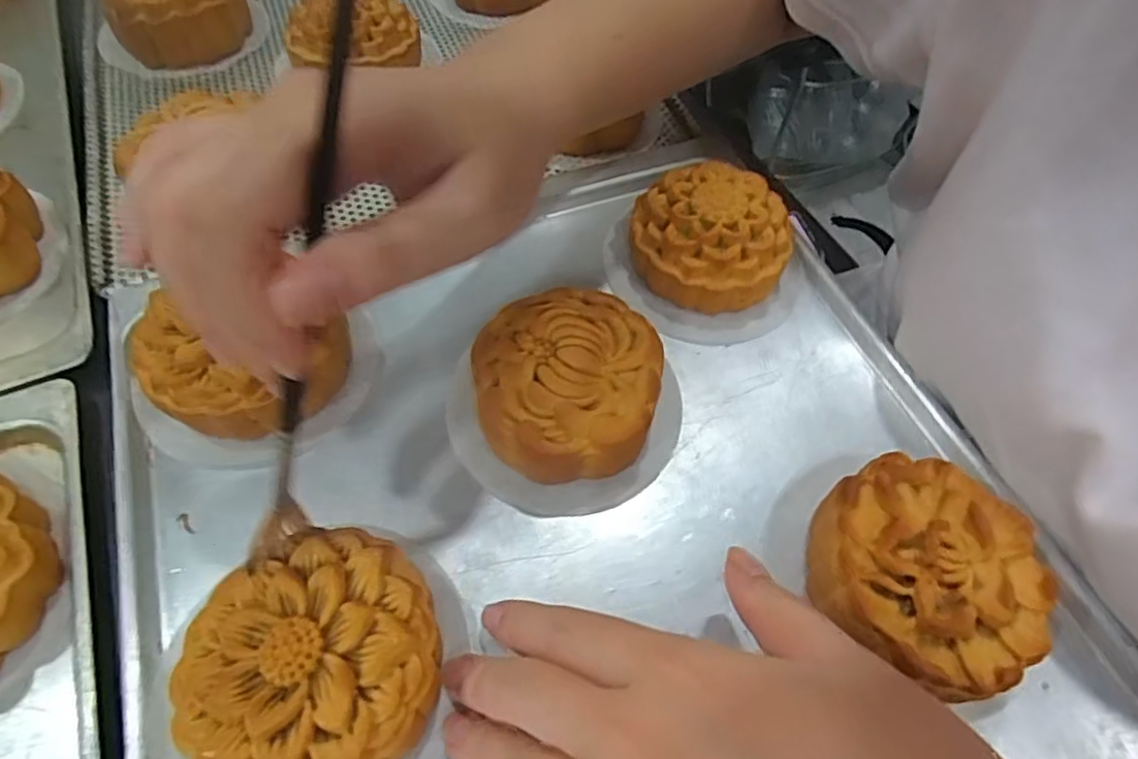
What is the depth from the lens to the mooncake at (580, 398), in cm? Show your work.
Opposite edges: (568, 286), (568, 484)
Actual span across the view: about 7.9 cm
Span in the image = 484 - 286 = 198 px
Focal length: about 670 px
Distance = focal length * actual span / span in the image = 670 * 7.9 / 198 = 26.7 cm
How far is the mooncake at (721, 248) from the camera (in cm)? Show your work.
Opposite edges: (628, 238), (794, 238)
Actual span across the view: about 7.8 cm
Span in the image = 794 - 628 = 166 px
Distance = focal length * actual span / span in the image = 670 * 7.8 / 166 = 31.5 cm
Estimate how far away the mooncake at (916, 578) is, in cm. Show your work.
Opposite edges: (823, 498), (1047, 656)
Actual span across the view: about 9.4 cm
Span in the image = sqrt((1047 - 823)^2 + (656 - 498)^2) = 274 px
Distance = focal length * actual span / span in the image = 670 * 9.4 / 274 = 23.0 cm
